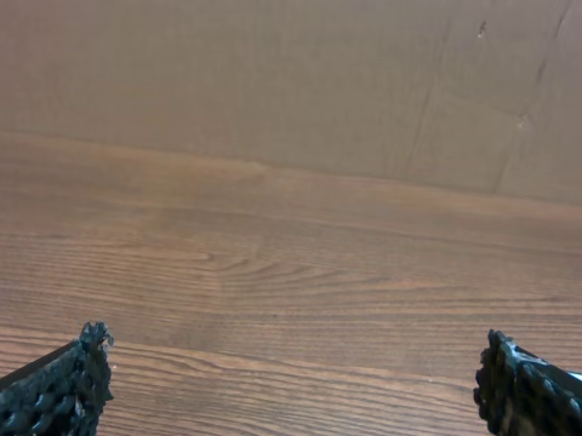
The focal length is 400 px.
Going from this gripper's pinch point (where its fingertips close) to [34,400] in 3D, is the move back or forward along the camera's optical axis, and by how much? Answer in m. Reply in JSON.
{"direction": "back", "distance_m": 0.025}

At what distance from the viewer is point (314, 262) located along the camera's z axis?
1.359ft

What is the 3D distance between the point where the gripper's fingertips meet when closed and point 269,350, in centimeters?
22.4

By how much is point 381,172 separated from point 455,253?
208 millimetres

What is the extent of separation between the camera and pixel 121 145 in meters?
0.63

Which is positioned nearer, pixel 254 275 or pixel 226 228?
pixel 254 275

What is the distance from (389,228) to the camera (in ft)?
1.62

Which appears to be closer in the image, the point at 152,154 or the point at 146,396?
the point at 146,396

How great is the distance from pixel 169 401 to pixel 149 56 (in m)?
0.48

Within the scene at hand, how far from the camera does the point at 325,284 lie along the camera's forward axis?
384 mm

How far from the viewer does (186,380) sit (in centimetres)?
27.7

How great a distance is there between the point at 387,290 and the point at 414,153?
0.963ft

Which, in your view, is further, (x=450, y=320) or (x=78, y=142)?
(x=78, y=142)

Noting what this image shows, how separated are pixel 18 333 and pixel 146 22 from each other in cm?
43.3

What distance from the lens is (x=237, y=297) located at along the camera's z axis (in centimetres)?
35.6

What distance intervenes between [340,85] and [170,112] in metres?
0.26

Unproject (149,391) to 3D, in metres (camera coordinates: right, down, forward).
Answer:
(-0.095, 0.118, 0.267)

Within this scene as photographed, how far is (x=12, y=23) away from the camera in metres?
0.56

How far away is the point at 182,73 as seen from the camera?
0.57 meters

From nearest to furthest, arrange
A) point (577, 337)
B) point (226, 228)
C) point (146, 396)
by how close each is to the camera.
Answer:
point (146, 396) < point (577, 337) < point (226, 228)

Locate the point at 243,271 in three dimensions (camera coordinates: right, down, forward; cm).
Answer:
(-4.7, 5.3, 38.8)

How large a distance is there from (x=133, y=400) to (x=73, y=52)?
0.52m

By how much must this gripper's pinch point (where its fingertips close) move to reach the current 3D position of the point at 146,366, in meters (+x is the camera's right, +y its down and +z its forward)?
(-0.105, 0.073, 0.188)

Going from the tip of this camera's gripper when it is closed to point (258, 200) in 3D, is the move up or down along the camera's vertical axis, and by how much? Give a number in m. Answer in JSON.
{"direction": "up", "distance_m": 0.057}

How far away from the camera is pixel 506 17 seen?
509 mm

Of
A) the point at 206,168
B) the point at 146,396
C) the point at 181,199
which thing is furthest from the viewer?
the point at 206,168

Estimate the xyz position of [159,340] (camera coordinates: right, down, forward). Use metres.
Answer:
(-0.101, 0.095, 0.304)
